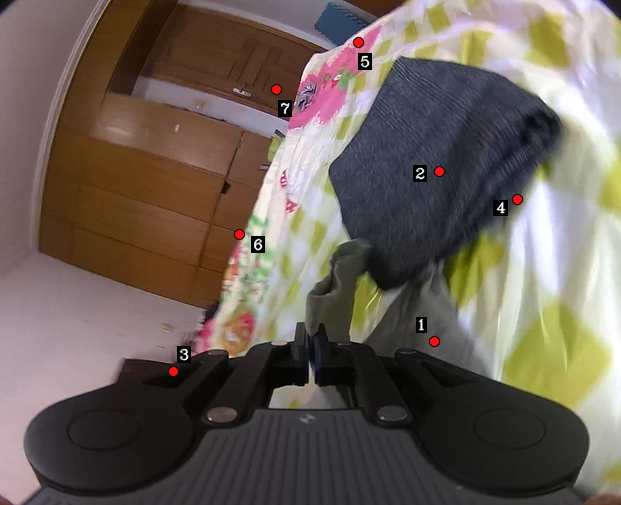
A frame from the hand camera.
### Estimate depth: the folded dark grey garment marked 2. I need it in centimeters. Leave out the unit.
21.5

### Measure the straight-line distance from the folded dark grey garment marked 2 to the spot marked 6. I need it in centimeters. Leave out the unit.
235.6

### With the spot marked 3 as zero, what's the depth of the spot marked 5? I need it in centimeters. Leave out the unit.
57.9

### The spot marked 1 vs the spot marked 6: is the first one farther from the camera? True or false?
False.

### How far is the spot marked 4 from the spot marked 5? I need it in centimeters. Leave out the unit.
77.1

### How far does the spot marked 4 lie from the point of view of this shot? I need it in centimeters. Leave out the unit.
16.2

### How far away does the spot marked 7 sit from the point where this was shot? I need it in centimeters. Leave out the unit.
250.4

